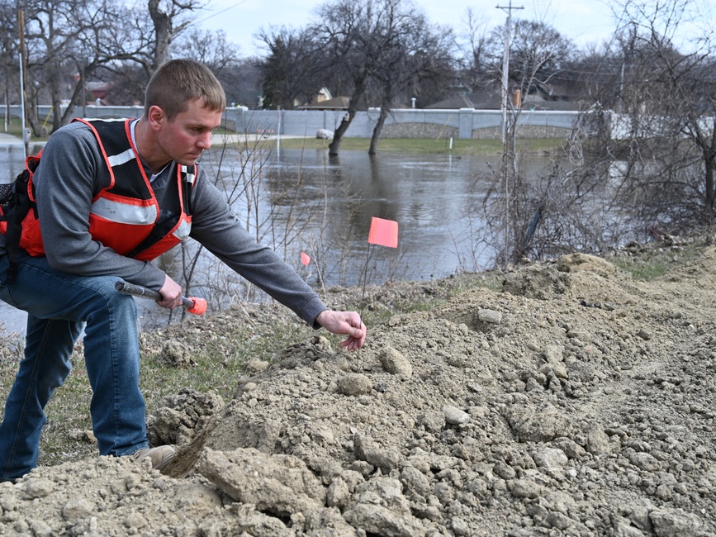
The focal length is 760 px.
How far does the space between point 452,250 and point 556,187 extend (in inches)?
79.7

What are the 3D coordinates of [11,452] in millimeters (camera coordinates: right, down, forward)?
(-1449, 768, 3162)

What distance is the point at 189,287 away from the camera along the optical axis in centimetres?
779

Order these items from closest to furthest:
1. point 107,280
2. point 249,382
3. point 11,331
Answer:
point 107,280 → point 249,382 → point 11,331

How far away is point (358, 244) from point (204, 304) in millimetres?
8990

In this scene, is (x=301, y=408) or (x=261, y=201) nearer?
(x=301, y=408)

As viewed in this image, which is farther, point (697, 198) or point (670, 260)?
point (697, 198)

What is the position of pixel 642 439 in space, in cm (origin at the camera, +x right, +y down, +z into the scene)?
(110, 66, 294)

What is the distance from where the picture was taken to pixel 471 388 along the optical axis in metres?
3.41

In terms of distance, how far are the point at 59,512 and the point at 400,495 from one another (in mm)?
1045

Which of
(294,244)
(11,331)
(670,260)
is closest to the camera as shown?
(11,331)

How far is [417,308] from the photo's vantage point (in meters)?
6.15

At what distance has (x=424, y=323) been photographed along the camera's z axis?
4315mm

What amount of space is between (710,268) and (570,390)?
339 cm

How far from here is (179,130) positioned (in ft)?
8.89

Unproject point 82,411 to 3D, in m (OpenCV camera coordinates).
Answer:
(-1.52, 0.79, 4.19)

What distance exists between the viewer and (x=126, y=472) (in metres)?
2.49

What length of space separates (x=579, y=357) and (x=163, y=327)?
4266 millimetres

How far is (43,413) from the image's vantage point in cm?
321

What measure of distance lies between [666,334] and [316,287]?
13.5ft

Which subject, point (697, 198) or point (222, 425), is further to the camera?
point (697, 198)

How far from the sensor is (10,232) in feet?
9.00

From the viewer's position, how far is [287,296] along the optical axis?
324 centimetres
